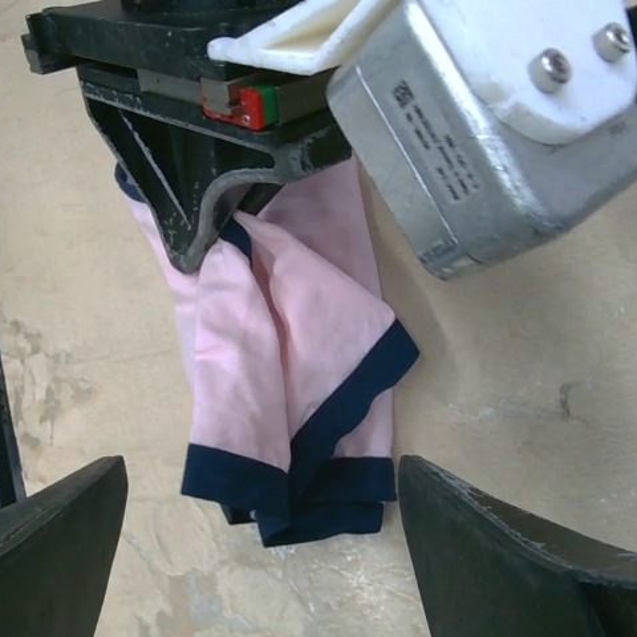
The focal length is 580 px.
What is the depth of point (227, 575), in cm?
24.5
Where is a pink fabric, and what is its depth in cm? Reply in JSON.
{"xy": [296, 344], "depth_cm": 20.0}
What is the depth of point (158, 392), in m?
0.28
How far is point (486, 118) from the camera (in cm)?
8.3
